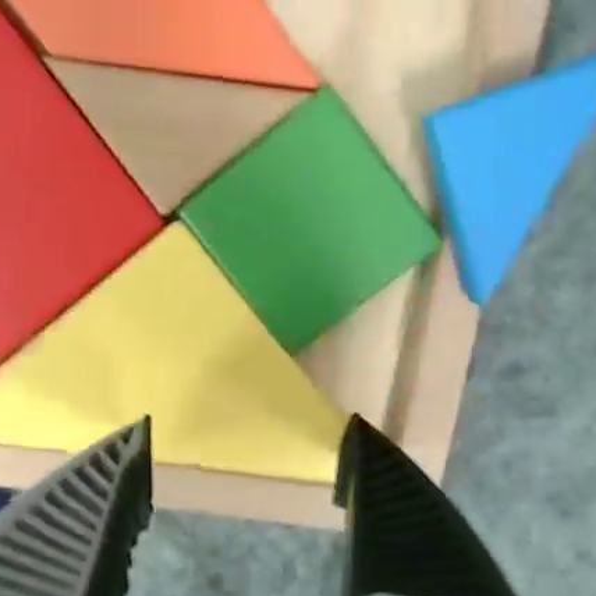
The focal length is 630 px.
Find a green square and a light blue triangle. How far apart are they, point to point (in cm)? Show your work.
Green square: at (307, 237), depth ≈ 12.2 cm
Light blue triangle: at (502, 155), depth ≈ 10.9 cm
Gap across the image ≈ 3.4 cm
Depth gap = 12.2 - 10.9 = 1.3 cm
Straight-line distance = √(gap across the image² + depth gap²) = √(3.4² + 1.3²) = 3.6 cm
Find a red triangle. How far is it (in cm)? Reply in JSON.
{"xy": [2, 209], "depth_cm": 12.4}
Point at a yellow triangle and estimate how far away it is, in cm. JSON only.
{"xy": [169, 362], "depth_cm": 13.1}
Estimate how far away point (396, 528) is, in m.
0.094
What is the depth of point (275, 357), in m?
0.130
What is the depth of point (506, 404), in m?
0.133
